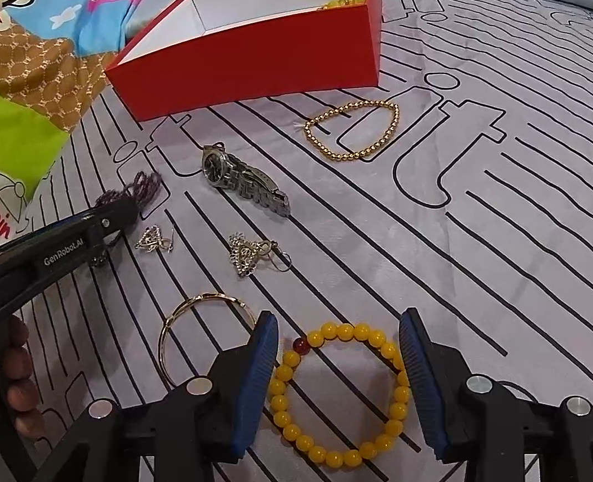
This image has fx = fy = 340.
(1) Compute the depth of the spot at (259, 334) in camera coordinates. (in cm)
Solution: 10.7 cm.
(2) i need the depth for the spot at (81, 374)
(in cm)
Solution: 17.9 cm.
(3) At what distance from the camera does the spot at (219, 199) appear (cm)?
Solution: 21.3 cm.
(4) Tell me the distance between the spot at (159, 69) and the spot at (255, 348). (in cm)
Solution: 23.8 cm.
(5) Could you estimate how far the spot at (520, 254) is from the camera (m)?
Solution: 0.141 m.
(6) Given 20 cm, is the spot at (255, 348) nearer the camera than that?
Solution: Yes.
